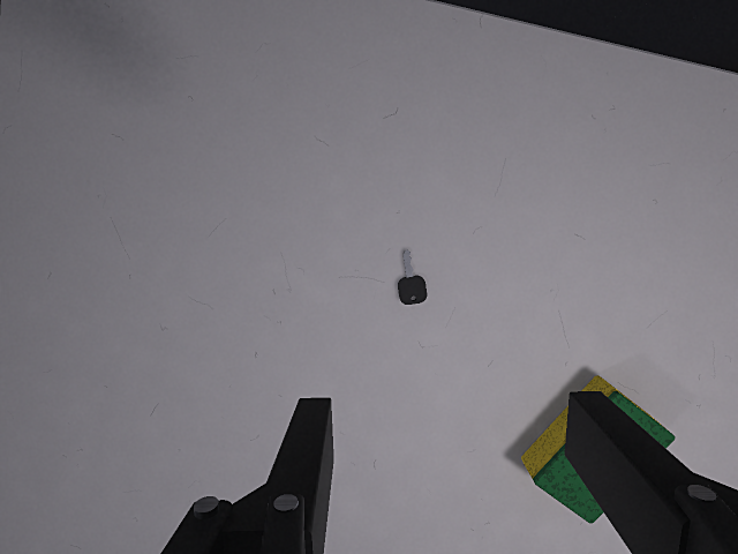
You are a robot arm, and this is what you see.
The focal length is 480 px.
Q: Depth to the key @ (411, 284), please.
A: about 37.1 centimetres
Q: Is pixel (272, 111) further back in the scene than pixel (134, 531)? Return a boolean.
A: false
Q: Which one's further back, pixel (164, 524) or pixel (476, 89)?
A: pixel (164, 524)
Q: Could you estimate how far pixel (132, 232) is from the camera?
A: about 36.4 centimetres
Q: At what distance from the camera does pixel (569, 180) appear?
A: about 35.9 centimetres
Q: Please report the distance between the lens and pixel (630, 173).
A: about 35.9 centimetres
Q: From pixel (569, 180), how far is the key @ (411, 284)?
A: about 14.0 centimetres
